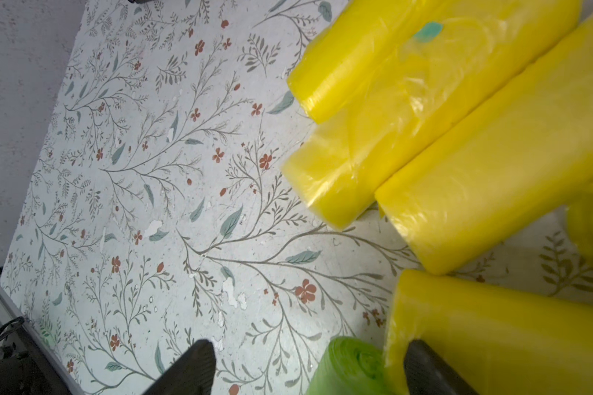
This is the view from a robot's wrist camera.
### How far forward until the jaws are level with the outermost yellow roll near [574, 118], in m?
Counting only the direction the gripper points, the outermost yellow roll near [574, 118] is ahead of the jaw tips by 0.029 meters.

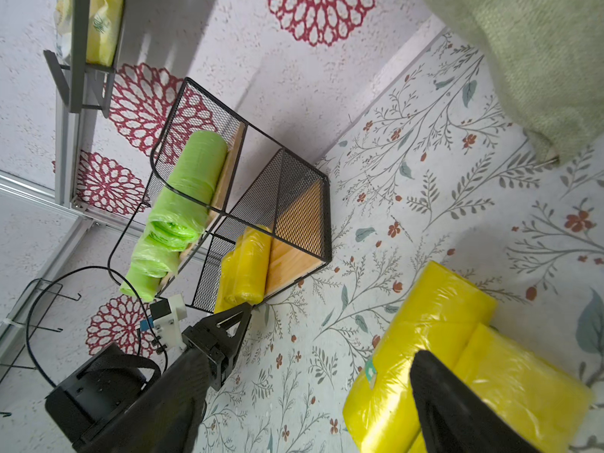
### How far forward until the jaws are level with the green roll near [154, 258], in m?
Counting only the direction the gripper points, the green roll near [154, 258] is ahead of the jaw tips by 0.217 meters.

